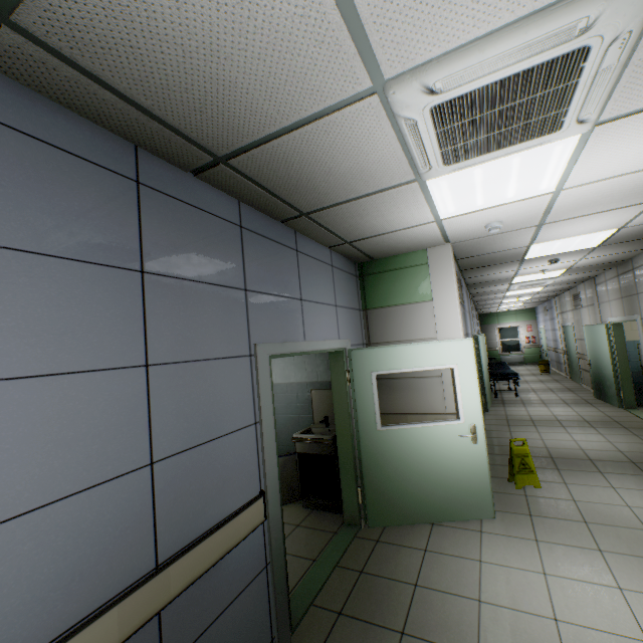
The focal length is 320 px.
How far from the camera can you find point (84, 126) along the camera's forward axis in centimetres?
151

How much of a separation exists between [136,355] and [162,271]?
1.59 ft

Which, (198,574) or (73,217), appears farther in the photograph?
(198,574)

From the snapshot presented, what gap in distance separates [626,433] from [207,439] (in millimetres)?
7706

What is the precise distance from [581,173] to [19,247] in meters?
3.57

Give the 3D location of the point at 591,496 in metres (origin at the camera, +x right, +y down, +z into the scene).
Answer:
(3.31, 2.15, 3.94)

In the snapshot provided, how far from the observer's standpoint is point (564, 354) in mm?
12766

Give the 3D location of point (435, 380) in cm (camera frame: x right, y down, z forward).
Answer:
(148, 76, 418)

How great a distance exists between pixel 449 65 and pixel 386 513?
4018 millimetres

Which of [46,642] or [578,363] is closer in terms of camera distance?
[46,642]

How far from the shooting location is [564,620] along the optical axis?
232 cm

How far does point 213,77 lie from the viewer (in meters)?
1.36

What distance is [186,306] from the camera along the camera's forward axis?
6.24 feet

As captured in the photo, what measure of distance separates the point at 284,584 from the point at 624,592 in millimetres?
2651

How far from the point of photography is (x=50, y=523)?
122cm

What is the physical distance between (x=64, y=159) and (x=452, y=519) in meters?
4.53

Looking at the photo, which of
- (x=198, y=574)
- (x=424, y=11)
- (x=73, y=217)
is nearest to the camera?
(x=424, y=11)

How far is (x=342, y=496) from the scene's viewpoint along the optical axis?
3.83 meters

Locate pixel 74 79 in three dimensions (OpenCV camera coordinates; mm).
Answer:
(-1004, -983, 1309)

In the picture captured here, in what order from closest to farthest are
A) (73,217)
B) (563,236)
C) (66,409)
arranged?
1. (66,409)
2. (73,217)
3. (563,236)

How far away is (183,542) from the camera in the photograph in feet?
5.59

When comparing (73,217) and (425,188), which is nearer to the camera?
(73,217)

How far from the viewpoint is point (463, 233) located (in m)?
3.77
